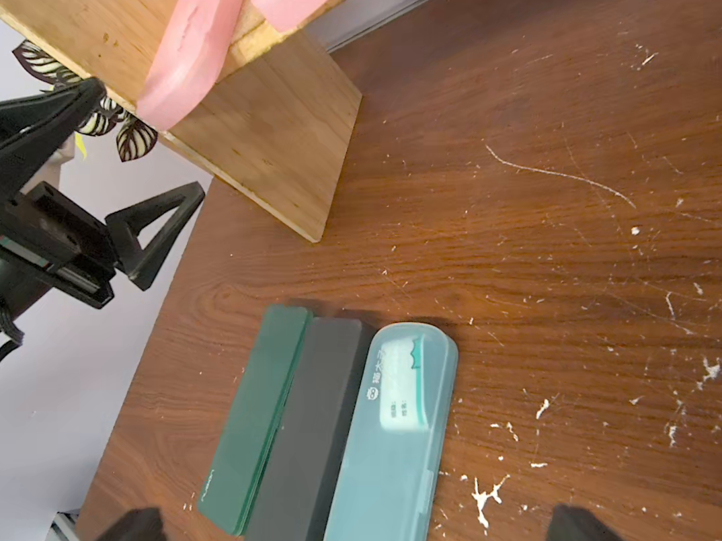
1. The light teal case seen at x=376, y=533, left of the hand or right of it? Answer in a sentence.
With respect to the fingers, the light teal case seen at x=376, y=533 is located on the right.
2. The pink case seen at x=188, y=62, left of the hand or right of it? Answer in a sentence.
With respect to the fingers, the pink case seen at x=188, y=62 is located on the left.
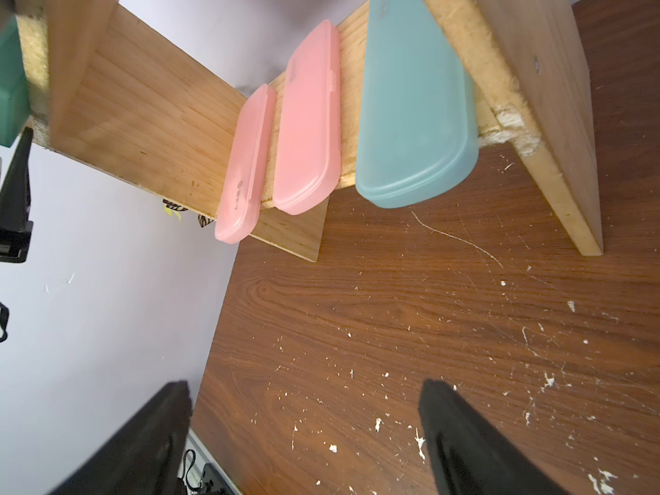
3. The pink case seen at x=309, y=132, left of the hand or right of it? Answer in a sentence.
With respect to the fingers, the pink case seen at x=309, y=132 is located on the right.
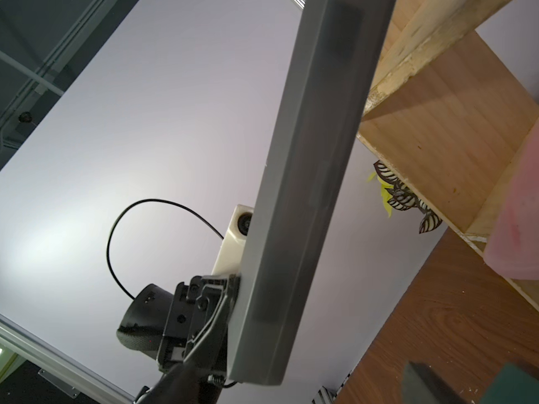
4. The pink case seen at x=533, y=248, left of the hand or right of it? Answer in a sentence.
With respect to the fingers, the pink case seen at x=533, y=248 is located on the right.
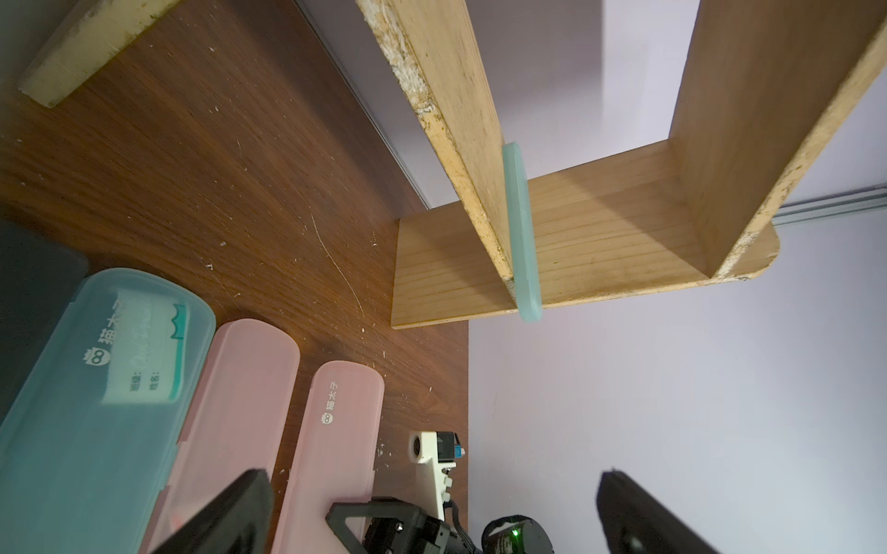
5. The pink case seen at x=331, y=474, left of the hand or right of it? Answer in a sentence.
With respect to the fingers, the pink case seen at x=331, y=474 is located on the left.
